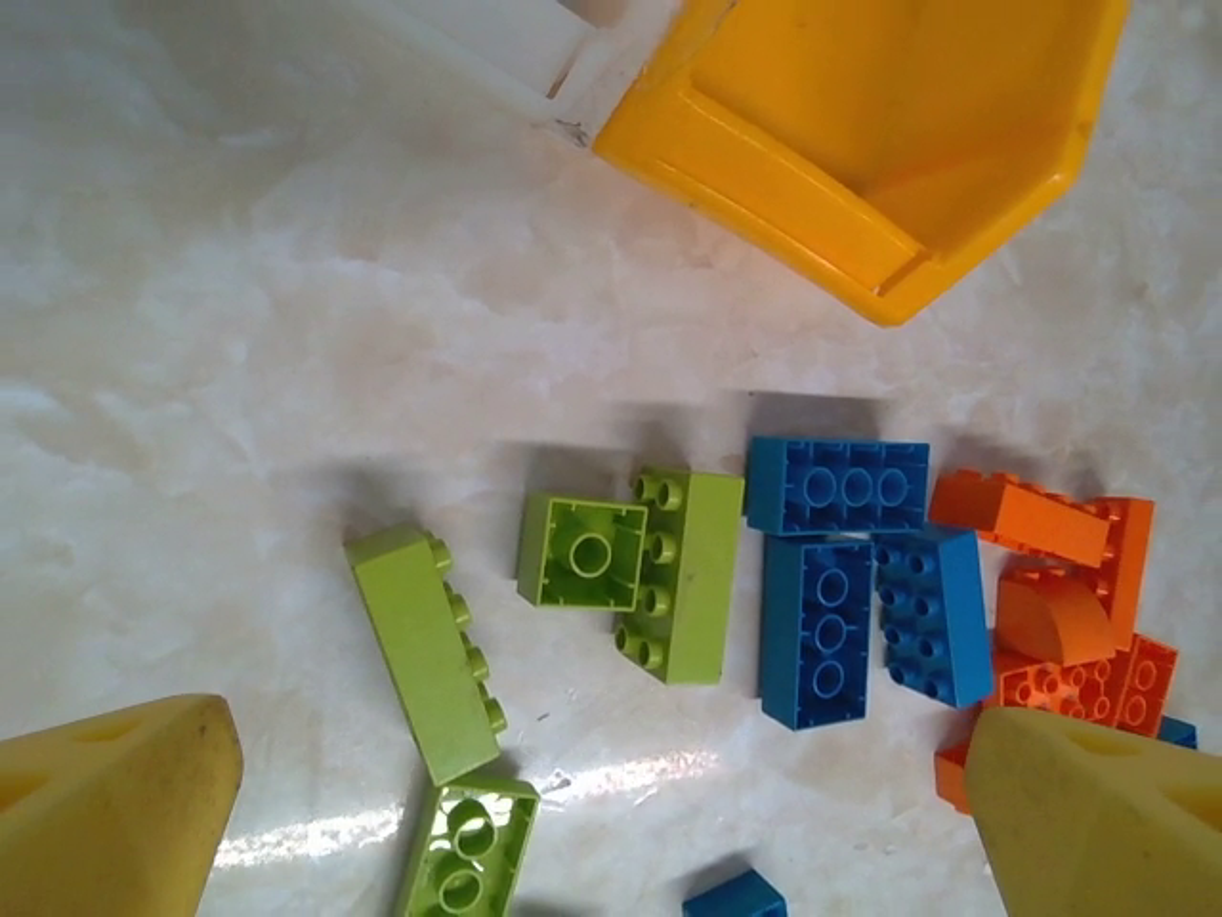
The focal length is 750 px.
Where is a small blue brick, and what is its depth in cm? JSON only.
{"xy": [930, 591], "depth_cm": 26.9}
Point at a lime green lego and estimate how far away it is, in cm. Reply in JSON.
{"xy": [417, 616], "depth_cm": 19.1}
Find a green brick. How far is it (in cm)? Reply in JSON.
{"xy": [673, 635], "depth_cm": 22.1}
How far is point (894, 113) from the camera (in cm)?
27.5
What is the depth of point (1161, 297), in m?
0.35
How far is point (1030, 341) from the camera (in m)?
0.32
